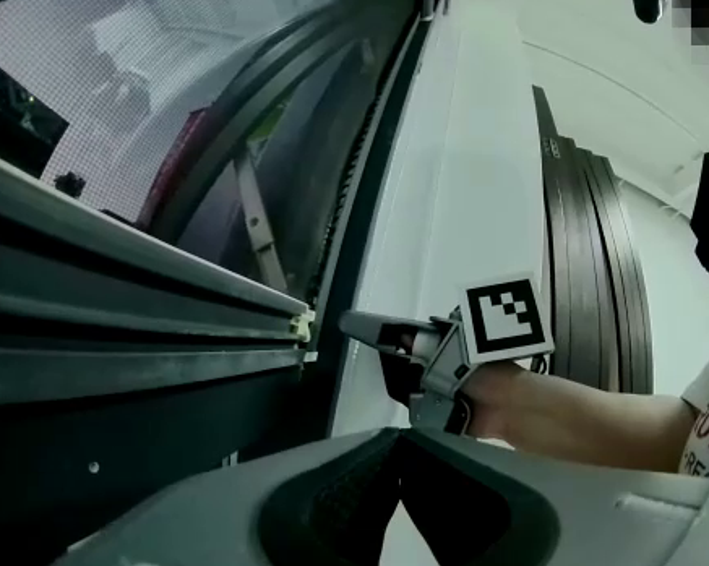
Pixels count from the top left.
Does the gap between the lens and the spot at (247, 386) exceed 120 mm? yes
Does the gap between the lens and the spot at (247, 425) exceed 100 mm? yes
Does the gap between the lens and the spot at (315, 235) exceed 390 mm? no
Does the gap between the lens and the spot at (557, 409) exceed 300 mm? no
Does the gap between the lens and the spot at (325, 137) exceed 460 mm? no
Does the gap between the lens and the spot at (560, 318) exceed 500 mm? no
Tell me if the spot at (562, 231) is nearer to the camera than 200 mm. no
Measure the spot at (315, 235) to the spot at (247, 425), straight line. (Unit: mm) 196
